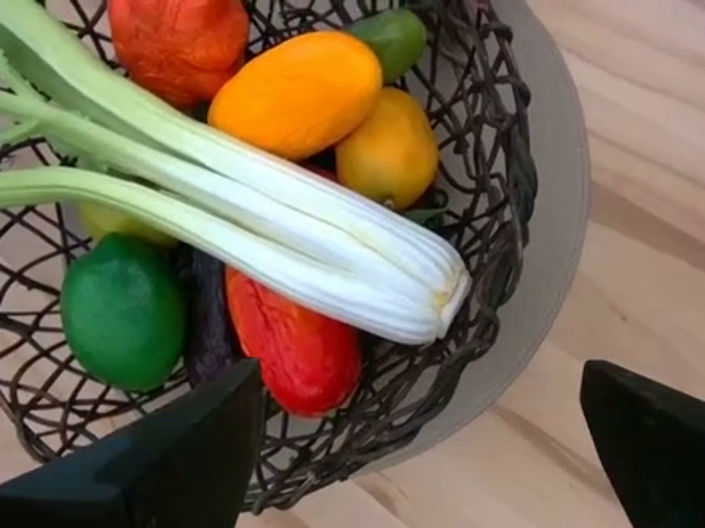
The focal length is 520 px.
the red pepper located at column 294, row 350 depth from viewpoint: 25 centimetres
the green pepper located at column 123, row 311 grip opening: 6 centimetres
